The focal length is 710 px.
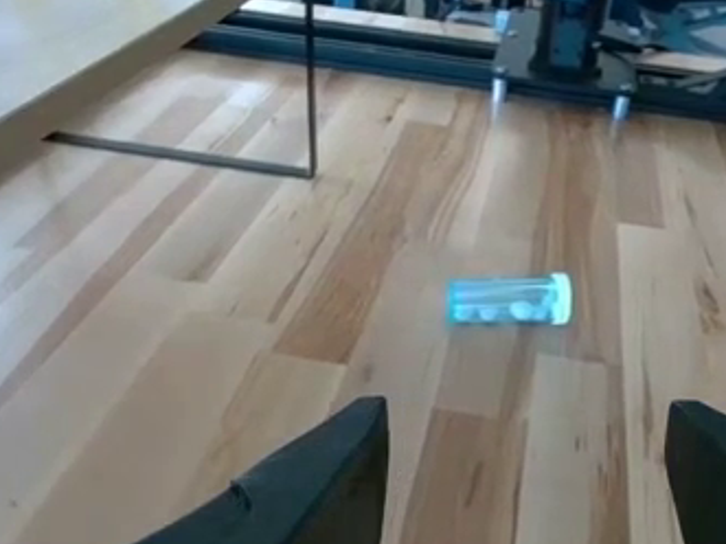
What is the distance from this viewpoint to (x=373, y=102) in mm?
605

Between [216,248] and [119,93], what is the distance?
0.809ft

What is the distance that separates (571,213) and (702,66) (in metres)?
0.30

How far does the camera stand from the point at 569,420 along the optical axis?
310mm

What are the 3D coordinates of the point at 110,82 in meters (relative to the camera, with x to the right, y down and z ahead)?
(-0.084, -0.064, 0.261)

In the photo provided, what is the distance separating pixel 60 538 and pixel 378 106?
423 millimetres

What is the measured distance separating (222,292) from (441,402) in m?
0.14

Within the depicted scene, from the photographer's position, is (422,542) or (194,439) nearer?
(422,542)

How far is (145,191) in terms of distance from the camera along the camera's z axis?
477mm

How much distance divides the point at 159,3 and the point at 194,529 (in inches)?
11.07

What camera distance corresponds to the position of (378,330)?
1.193ft

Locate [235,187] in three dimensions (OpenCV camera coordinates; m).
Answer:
(-0.080, -0.054, 0.484)

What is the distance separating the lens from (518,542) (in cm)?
25.9

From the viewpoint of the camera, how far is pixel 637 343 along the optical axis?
0.35 meters

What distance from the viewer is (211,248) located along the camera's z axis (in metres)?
0.42

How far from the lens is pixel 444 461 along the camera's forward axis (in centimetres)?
29.2

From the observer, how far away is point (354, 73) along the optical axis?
0.66 m

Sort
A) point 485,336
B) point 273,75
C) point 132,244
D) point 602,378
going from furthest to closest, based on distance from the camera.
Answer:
point 273,75, point 132,244, point 485,336, point 602,378

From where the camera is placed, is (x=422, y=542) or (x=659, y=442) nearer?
(x=422, y=542)

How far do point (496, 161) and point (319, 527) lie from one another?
474 millimetres

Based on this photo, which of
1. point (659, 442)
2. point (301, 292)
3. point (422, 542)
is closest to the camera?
point (422, 542)

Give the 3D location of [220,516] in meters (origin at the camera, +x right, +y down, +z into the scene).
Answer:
(-0.013, 0.023, 0.069)
